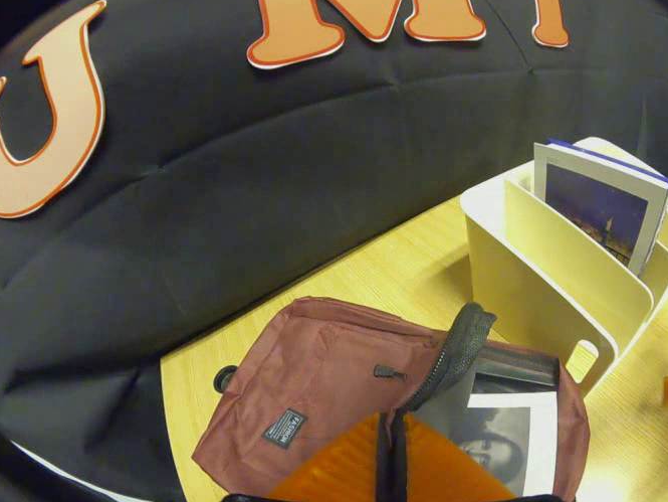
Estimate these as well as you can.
Input: Does pixel (x=365, y=218) or the blue book at (x=603, y=210) sit farther from the camera? Tell me briefly.
Output: That's pixel (x=365, y=218).
Input: Is the maroon schoolbag at (x=311, y=376) more in the foreground than pixel (x=177, y=203)? Answer yes or no.
Output: yes
Input: Give the depth of the cream bookshelf at (x=563, y=276) relative to the camera. Tell me briefly.
Output: Its depth is about 0.330 m.
Input: I need to know if pixel (x=617, y=232) is closer than 0.15 m to the camera. Answer yes or no.
Output: no
Input: Compute the depth of pixel (x=615, y=336) in camera coordinates. Tell me briefly.
Output: Depth: 0.263 m.
Input: Can you estimate how far the blue book at (x=603, y=210) is from the maroon schoolbag at (x=311, y=376)? Tell me briefly.
Output: ~0.385 m
Input: Depth estimate for pixel (x=368, y=395), please. Tell me briefly.
Output: Somewhere near 0.304 m.
Input: Is pixel (x=295, y=276) at less than 0.3 m from the camera? Answer yes or no.
Output: no
